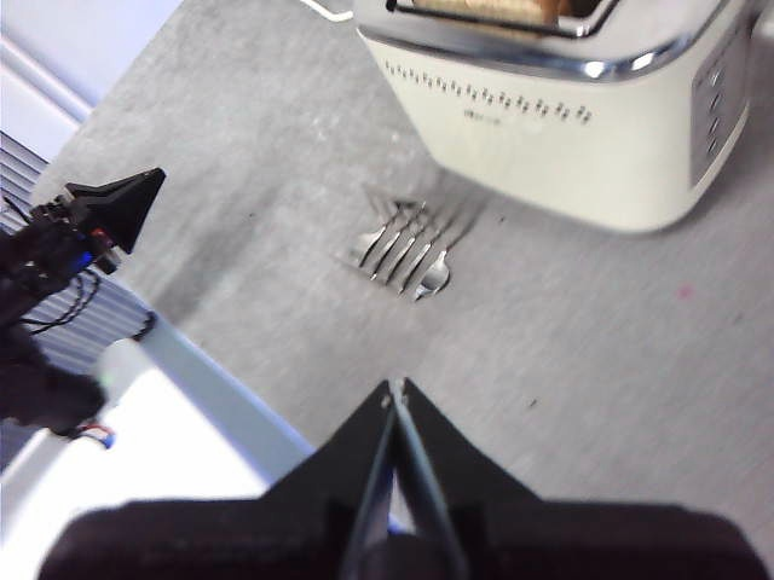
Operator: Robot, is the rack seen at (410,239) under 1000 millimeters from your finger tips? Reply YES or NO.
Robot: YES
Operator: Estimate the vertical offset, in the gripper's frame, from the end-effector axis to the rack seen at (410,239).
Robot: 71 millimeters down
